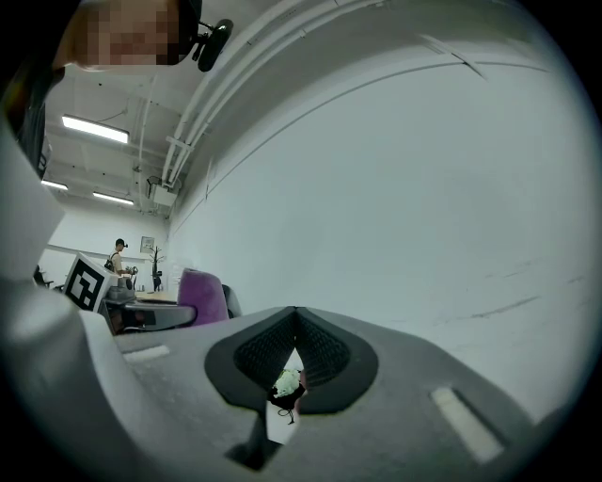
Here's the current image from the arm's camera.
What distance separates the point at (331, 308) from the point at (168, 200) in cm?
406.6
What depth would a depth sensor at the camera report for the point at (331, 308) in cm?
49.3
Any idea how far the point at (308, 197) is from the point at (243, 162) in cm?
82.2
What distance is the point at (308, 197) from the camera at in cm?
63.2
